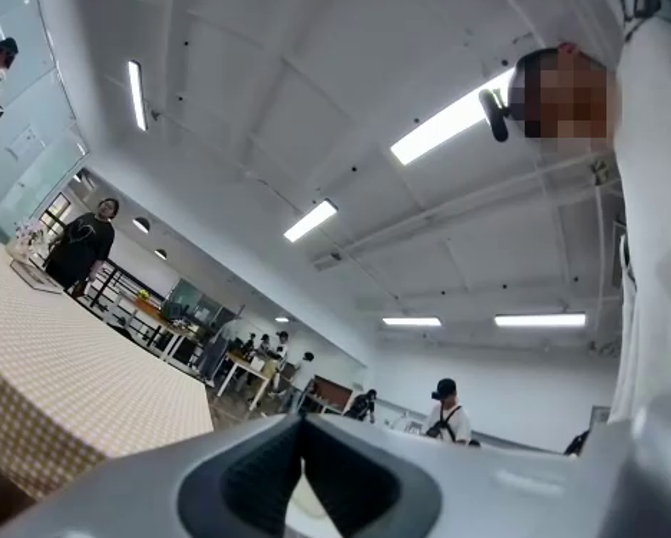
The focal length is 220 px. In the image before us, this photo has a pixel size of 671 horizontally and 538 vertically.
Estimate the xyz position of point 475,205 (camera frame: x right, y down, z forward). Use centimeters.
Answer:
(165.2, -77.4, 242.8)

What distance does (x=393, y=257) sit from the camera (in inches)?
145.29

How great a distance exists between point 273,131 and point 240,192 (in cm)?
159.6

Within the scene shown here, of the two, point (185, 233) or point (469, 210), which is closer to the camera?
point (469, 210)

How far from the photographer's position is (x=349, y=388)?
492.1cm

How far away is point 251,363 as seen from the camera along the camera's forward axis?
3.65 metres

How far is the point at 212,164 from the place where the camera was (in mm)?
3584

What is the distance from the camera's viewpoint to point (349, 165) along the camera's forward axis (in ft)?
9.60

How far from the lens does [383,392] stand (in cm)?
445.8

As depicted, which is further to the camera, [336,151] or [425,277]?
[425,277]

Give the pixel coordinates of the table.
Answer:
(5, 357)

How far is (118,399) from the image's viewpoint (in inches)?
10.80

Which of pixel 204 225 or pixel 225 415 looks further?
pixel 204 225

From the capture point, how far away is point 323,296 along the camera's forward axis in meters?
4.73

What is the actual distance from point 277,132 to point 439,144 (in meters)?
2.31

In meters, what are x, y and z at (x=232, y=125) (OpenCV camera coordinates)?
(-1.491, -2.333, 2.932)

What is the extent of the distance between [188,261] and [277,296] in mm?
2609

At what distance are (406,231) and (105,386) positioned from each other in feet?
11.35
